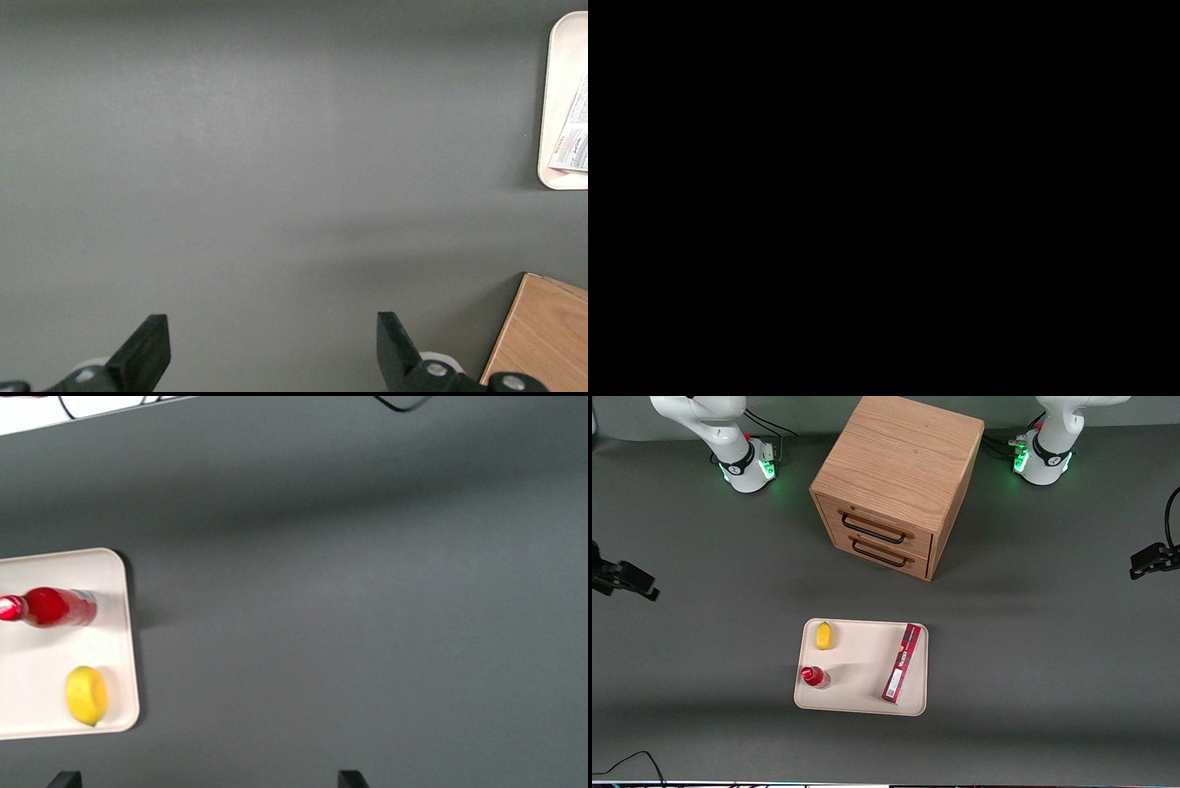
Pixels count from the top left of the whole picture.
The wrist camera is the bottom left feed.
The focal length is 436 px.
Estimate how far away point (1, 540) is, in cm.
64.5
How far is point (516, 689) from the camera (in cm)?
60.1
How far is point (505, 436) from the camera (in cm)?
59.1
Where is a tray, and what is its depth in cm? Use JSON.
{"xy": [2, 680], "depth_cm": 65.3}
